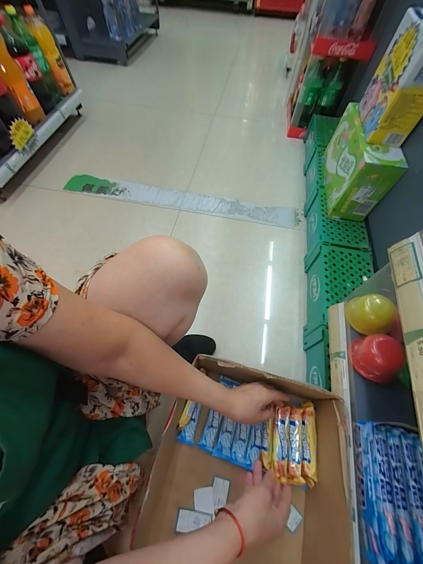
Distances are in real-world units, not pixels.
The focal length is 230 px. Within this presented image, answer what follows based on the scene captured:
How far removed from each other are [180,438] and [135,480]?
0.327 feet

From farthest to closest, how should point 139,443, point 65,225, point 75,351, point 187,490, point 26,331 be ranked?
1. point 65,225
2. point 187,490
3. point 139,443
4. point 75,351
5. point 26,331

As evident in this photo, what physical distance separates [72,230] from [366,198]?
107.8cm

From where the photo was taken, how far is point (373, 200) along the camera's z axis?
0.718m

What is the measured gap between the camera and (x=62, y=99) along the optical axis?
3.757ft

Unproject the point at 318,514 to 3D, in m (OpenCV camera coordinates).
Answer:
(0.189, 0.409, 0.404)

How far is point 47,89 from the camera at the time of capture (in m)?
1.049

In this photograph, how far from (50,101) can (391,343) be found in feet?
5.176

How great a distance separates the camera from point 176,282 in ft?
0.996

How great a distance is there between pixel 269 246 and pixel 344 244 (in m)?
0.243

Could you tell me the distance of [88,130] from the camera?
1.303m

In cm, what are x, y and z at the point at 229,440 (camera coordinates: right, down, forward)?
(3.7, 32.7, 47.2)

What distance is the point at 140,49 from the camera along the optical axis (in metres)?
1.468

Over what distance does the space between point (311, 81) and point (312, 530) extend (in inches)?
61.09

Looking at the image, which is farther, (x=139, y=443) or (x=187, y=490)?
(x=187, y=490)

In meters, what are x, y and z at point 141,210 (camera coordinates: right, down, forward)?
(-0.290, -0.297, 0.953)

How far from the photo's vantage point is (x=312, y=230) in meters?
0.871

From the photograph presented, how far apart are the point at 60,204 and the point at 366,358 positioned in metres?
1.149

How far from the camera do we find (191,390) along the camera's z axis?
1.124 ft

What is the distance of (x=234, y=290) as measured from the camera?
2.531 ft

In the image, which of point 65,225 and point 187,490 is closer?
point 187,490

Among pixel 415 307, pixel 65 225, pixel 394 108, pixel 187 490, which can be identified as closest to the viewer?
pixel 415 307
